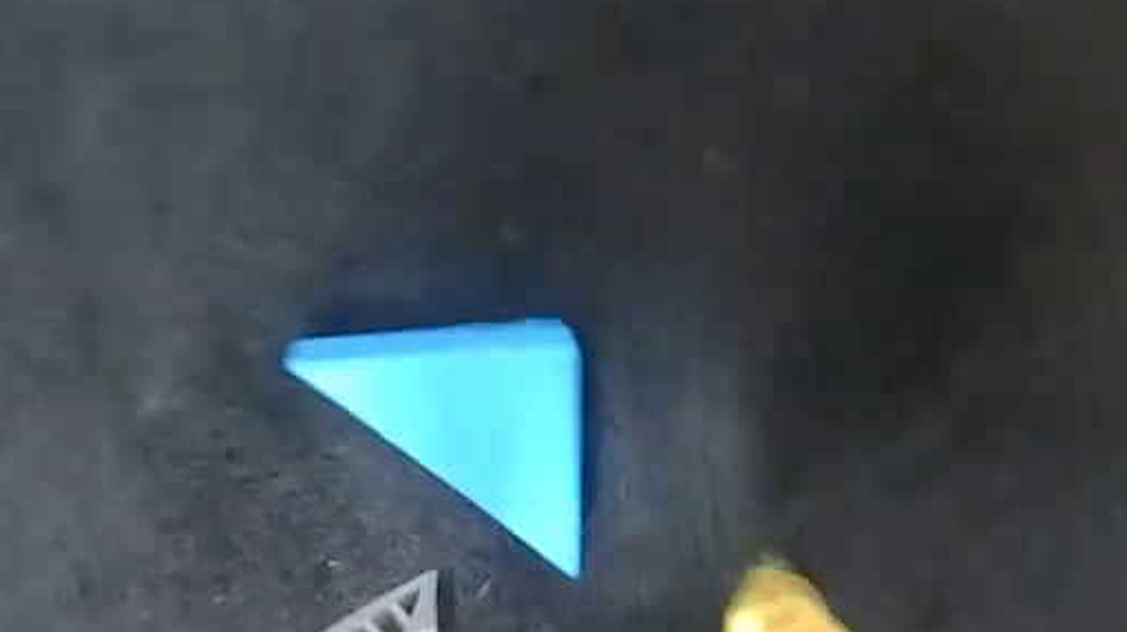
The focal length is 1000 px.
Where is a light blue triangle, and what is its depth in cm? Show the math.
Position in the image: (471, 425)
Edges: (426, 470), (537, 318)
Span in the image = √((537 - 426)² + (470 - 318)²) = 188 px
Actual span ≈ 2.3 cm
Distance = focal length × actual span / span in the image = 1000 × 2.3 / 188 = 12.2 cm
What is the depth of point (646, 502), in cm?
13.9
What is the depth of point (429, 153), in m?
0.113
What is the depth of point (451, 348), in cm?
11.8
